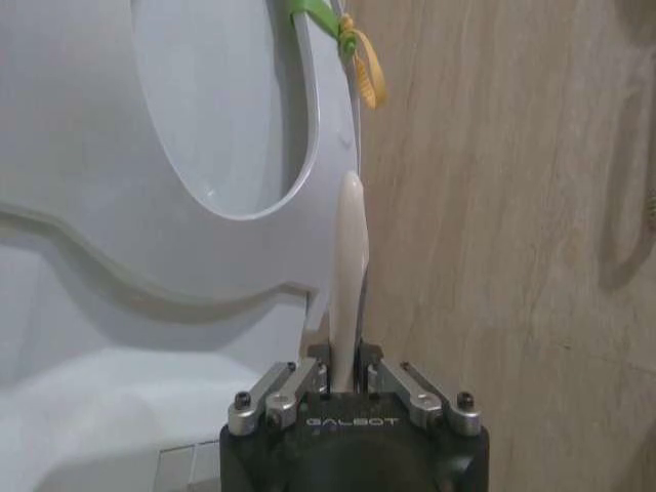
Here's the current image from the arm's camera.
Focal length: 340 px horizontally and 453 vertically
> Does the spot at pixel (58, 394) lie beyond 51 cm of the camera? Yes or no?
No.
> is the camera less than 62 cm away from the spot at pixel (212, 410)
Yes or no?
Yes.
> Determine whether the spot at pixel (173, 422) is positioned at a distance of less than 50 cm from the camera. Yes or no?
Yes.
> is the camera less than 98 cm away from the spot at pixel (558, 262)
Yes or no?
Yes.
